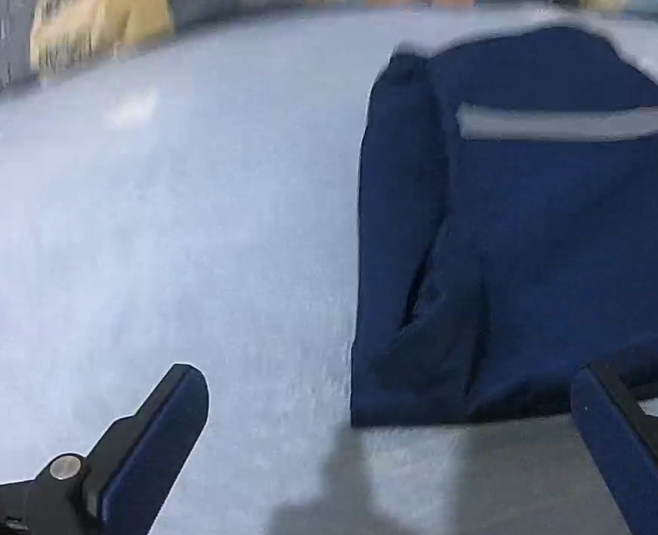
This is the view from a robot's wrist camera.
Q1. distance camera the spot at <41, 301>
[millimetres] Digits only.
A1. 289

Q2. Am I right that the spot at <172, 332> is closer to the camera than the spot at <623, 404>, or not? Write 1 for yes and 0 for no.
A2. 0

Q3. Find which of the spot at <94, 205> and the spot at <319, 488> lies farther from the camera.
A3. spot at <94, 205>

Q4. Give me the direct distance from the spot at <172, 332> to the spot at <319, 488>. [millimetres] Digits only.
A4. 123

